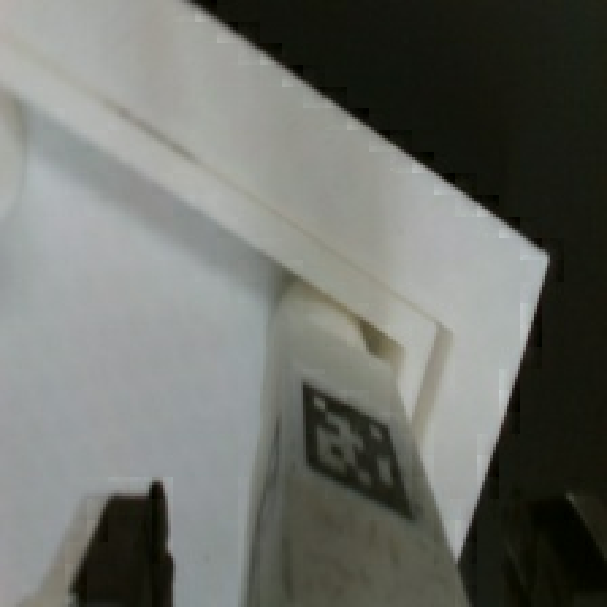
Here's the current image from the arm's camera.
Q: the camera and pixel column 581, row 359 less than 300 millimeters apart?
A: yes
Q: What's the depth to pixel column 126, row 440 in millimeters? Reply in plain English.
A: 145 millimeters.
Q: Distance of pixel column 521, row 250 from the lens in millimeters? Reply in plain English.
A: Estimated at 114 millimeters.
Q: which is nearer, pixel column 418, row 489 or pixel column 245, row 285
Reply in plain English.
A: Looks like pixel column 418, row 489.
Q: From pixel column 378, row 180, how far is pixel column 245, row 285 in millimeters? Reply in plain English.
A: Best guess: 50 millimeters.
